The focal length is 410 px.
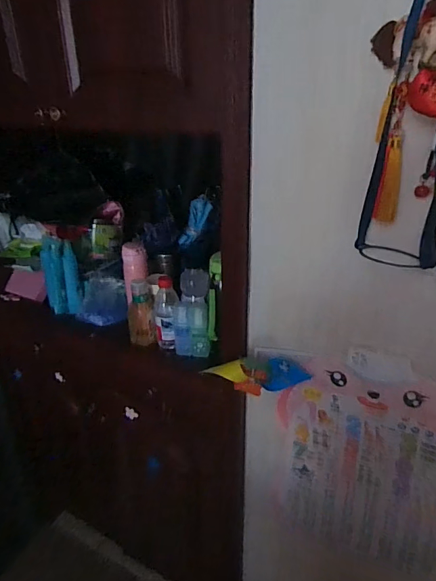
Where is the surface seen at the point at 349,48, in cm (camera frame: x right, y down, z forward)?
(18.6, -34.2, 56.2)

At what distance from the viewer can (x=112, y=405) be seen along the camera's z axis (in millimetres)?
1209

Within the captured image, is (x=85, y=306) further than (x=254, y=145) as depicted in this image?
Yes

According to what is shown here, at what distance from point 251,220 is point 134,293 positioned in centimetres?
40.1

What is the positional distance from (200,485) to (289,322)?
0.746m

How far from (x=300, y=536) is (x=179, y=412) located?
0.444 metres

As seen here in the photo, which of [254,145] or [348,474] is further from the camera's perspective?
[348,474]

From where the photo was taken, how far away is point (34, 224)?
120.7 cm

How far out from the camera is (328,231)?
2.299 feet

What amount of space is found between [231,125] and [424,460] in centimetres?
69.1

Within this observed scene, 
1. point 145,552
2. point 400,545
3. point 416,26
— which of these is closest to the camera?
point 416,26

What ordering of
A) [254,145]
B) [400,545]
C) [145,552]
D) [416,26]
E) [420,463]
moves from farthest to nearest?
1. [145,552]
2. [400,545]
3. [420,463]
4. [254,145]
5. [416,26]

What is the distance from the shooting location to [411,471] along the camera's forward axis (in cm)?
78.7

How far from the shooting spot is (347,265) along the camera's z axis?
0.704 m

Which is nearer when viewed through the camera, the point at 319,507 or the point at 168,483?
the point at 319,507

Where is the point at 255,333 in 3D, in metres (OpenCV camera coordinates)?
(0.076, 0.086, 0.833)

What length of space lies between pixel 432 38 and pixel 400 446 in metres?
0.669

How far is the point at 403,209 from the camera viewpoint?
0.600m

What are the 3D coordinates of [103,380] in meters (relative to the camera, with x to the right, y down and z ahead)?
(-0.325, 0.254, 1.188)

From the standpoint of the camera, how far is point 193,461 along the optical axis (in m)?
1.268

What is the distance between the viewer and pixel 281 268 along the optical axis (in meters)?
0.757

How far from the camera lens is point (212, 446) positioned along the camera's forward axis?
1.265m

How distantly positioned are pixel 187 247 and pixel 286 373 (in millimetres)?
467
